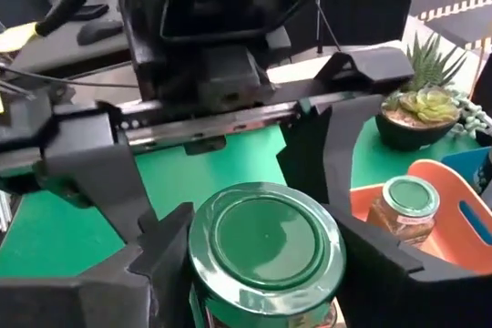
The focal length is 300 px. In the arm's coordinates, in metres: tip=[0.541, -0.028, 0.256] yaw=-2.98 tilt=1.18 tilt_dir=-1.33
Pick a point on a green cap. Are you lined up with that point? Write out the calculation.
Green cap: pixel (409, 194)
Going straight down, the gripper lands at: (258, 215)
Gap right in the image ≈ 0.122 m
Gap up in the image ≈ 0.103 m
Image right, in the arm's axes = (cos(yaw), sin(yaw)) = (cos(-2.98), sin(-2.98)) = (-0.987, -0.161)
Image up, in the arm's axes = (-sin(yaw), cos(yaw)) = (0.161, -0.987)
Move = gap right × image right + gap up × image up = 0.122 × (-0.987, -0.161) + 0.103 × (0.161, -0.987) = (-0.104, -0.121) m
Goal = tip + move = (0.541, -0.028) + (-0.104, -0.121) = (0.437, -0.149) m
Length of the move = √((-0.104)² + (-0.121)²) = 0.160 m
Lined up (within 0.02 m)? 0.160 ≥ 0.02, so no
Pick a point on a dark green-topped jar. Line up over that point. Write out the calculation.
Dark green-topped jar: pixel (267, 251)
Going straight down, the gripper lands at: (258, 215)
Gap right in the image ≈ 0.003 m
Gap up in the image ≈ -0.025 m
Image right, in the arm's axes = (cos(yaw), sin(yaw)) = (cos(-2.98), sin(-2.98)) = (-0.987, -0.161)
Image up, in the arm's axes = (-sin(yaw), cos(yaw)) = (0.161, -0.987)
Move = gap right × image right + gap up × image up = 0.003 × (-0.987, -0.161) + (-0.025) × (0.161, -0.987) = (-0.007, 0.024) m
Goal = tip + move = (0.541, -0.028) + (-0.007, 0.024) = (0.534, -0.004) m
Length of the move = √((-0.007)² + 0.024²) = 0.025 m
Already lined up (within 0.02 m)? 0.025 ≥ 0.02, so no
